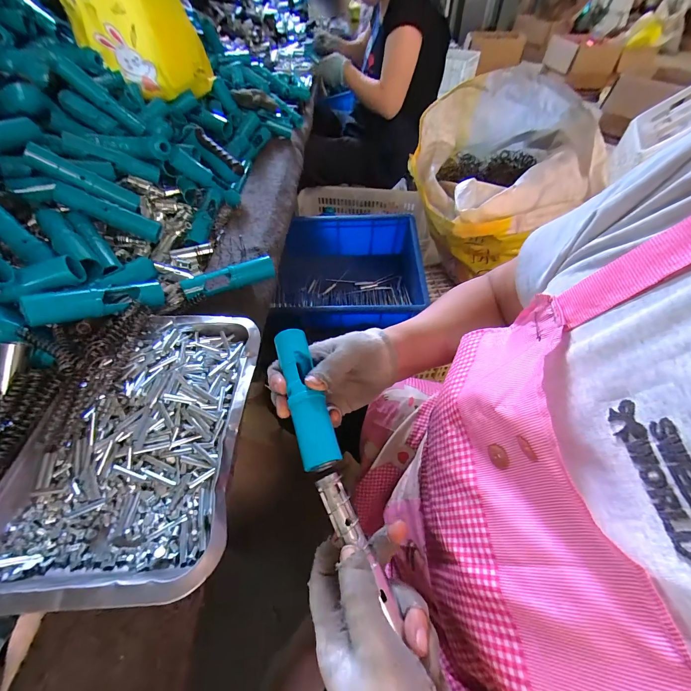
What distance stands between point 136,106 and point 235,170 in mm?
194

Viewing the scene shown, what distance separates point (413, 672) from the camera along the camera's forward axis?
6.75 inches

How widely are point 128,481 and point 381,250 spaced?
0.797 meters

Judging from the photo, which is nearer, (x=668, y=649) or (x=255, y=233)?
(x=668, y=649)

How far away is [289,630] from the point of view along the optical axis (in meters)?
0.607

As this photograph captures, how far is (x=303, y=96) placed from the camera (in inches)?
39.71

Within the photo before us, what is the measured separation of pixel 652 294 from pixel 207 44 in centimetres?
119.8

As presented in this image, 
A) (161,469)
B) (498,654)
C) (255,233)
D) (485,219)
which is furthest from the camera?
(485,219)

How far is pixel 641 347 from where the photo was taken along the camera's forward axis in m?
0.167

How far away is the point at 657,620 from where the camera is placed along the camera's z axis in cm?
13.2

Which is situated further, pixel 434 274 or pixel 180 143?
pixel 434 274

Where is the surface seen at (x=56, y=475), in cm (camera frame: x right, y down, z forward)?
(-23.9, 10.7, 25.6)

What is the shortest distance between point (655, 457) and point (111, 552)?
34.3cm

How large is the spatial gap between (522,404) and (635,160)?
1.957m

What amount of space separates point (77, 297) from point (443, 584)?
1.385 feet

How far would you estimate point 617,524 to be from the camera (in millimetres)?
154

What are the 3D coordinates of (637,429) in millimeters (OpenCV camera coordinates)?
(148, 43, 157)

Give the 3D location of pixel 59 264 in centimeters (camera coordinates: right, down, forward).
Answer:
(-29.6, -8.4, 32.1)

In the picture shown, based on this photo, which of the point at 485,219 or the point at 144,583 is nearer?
the point at 144,583

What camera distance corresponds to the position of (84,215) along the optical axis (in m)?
0.425

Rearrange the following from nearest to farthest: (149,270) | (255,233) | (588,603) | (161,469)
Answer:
1. (588,603)
2. (161,469)
3. (149,270)
4. (255,233)

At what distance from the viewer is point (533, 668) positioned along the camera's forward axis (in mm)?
165

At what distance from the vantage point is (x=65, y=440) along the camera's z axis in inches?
10.48
